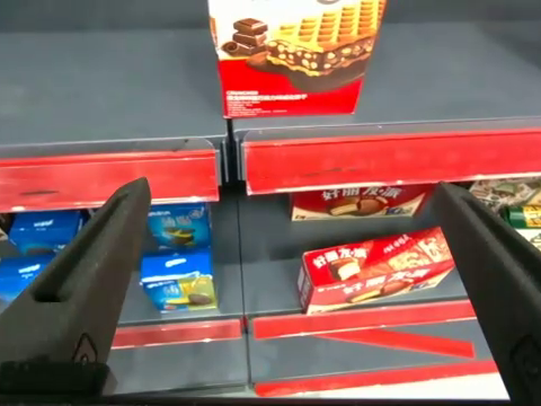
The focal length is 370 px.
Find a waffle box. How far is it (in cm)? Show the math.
Pixel: (293, 44)
Edge pixels: (219, 59), (369, 59)
Span in pixels = 369 - 219 = 150 px
True span ≈ 9.3 cm
Distance from the camera = focal length · true span / span in pixels = 370 · 9.3 / 150 = 22.9 cm
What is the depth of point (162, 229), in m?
0.572
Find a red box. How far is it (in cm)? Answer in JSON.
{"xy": [380, 201], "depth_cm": 65.2}
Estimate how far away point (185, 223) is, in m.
0.566
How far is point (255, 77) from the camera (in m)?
0.233
